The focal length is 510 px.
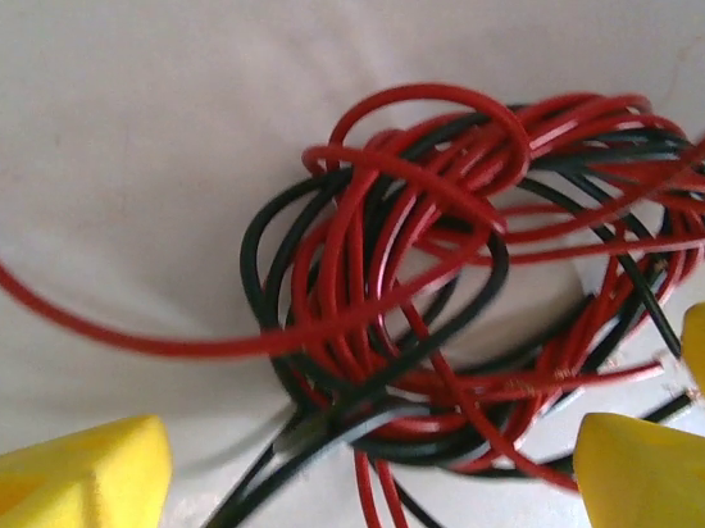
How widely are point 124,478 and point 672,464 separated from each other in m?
0.082

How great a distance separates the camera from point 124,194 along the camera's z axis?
0.370 ft

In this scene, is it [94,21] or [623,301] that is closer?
[94,21]

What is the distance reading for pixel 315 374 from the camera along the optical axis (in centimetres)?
10.9

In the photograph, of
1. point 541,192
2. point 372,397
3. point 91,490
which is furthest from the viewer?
point 541,192

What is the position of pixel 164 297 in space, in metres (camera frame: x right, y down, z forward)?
(-0.043, 0.008, 0.118)

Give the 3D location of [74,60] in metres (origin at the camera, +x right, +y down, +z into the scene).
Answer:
(-0.059, -0.043, 0.107)

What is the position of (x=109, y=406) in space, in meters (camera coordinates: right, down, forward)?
(-0.055, 0.033, 0.116)

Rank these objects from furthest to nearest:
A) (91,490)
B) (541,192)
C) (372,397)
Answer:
(541,192)
(372,397)
(91,490)

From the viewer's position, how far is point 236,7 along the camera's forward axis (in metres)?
0.116

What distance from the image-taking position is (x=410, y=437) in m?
0.114

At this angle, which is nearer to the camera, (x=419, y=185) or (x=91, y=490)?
(x=91, y=490)

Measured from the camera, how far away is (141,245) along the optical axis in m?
0.115

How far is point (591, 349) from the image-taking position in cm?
15.0

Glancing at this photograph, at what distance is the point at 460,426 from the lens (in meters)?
0.118

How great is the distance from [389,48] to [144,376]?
10.1cm

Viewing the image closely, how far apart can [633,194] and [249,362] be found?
0.103 meters

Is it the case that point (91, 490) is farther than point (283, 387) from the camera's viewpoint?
No

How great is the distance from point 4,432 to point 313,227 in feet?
0.263

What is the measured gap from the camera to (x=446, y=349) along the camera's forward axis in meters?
0.143

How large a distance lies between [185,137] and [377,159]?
1.80 inches

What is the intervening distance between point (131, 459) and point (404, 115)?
0.327ft

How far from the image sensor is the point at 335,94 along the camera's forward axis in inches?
4.95
